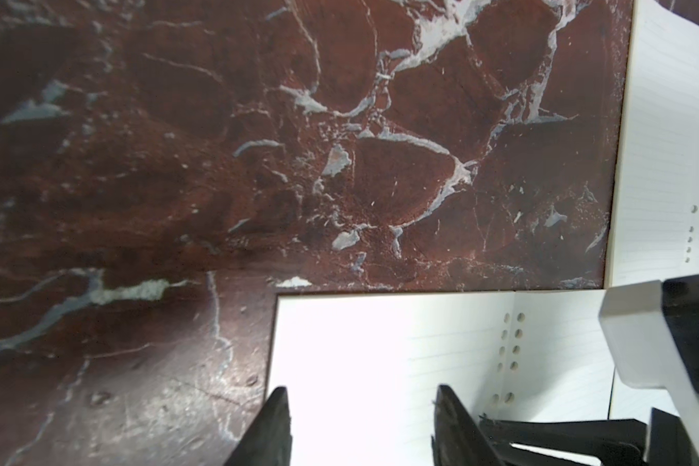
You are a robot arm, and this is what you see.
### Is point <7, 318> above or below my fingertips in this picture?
Above.

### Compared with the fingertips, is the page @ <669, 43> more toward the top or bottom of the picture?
Top.

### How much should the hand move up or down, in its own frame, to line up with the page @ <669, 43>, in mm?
Up: 70 mm.

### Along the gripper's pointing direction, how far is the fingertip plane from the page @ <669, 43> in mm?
252 mm.

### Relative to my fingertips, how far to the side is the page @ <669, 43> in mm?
Right: 259 mm.

